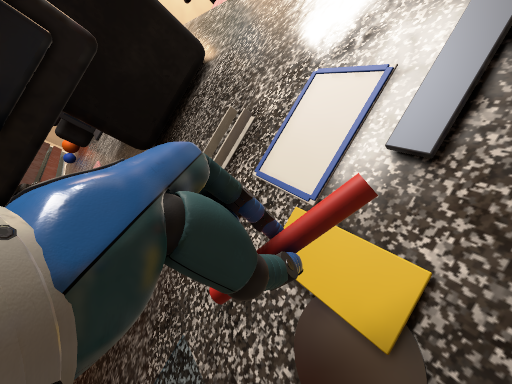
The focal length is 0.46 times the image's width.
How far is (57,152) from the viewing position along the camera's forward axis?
8.071 ft

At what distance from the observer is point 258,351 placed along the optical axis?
24.3cm

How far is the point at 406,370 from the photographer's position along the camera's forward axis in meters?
0.163

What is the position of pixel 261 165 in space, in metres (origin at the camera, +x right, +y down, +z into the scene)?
(0.008, -0.038, 0.347)

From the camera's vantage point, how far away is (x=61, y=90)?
1.311 ft

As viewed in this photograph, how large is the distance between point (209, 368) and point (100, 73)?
0.643 meters

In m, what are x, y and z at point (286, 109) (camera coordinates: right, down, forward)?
(0.046, -0.124, 0.366)

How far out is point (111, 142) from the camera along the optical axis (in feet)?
3.918

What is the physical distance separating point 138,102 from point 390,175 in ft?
2.076

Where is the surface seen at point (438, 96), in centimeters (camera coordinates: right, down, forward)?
(15.8, -8.3, 21.1)

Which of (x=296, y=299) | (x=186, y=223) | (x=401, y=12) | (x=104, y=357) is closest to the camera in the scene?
(x=186, y=223)

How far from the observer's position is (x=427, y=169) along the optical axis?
8.09 inches

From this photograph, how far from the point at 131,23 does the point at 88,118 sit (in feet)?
0.809

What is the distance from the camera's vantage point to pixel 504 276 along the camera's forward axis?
152 mm

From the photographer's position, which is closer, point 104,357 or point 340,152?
point 340,152

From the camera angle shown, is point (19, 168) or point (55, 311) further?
point (19, 168)

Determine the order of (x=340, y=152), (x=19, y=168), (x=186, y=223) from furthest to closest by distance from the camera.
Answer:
(x=19, y=168) → (x=340, y=152) → (x=186, y=223)

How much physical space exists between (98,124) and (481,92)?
716 mm

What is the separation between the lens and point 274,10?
0.532 meters

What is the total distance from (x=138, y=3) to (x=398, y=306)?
753 millimetres

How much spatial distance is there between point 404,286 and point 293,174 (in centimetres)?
16.5

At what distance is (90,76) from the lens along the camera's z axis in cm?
56.3

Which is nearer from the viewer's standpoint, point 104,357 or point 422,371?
point 422,371
